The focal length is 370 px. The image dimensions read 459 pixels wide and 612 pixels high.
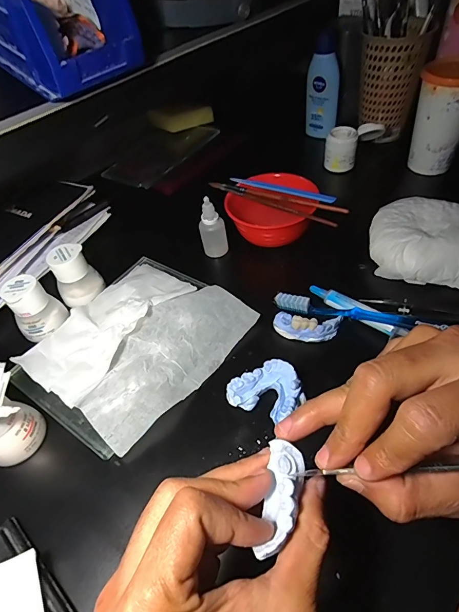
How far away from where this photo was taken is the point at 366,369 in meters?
0.173

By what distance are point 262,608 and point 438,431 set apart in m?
0.103

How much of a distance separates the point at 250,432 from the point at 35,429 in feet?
0.600

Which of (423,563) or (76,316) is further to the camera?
(76,316)

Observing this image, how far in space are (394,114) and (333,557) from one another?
0.580 m

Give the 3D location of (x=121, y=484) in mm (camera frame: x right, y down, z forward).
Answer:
(-86, 143, 297)

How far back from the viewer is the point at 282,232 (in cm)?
42.5

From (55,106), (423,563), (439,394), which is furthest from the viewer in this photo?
(55,106)

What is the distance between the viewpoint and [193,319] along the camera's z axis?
1.233 feet

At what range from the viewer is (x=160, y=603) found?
0.454ft

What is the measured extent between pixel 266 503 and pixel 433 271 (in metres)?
0.293

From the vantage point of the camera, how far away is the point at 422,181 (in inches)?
20.75

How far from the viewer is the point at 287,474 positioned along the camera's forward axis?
0.190 m

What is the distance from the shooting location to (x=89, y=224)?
51.7 cm

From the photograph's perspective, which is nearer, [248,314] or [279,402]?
[279,402]

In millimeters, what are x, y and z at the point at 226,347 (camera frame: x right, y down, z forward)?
(-3, 41, 369)

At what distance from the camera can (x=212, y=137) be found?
658mm

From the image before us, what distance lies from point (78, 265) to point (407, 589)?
1.300ft

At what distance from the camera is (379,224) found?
0.416m

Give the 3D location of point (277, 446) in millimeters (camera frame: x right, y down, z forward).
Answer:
(25, 74, 195)

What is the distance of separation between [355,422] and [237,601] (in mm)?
91

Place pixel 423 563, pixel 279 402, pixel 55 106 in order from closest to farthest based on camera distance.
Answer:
pixel 423 563, pixel 279 402, pixel 55 106
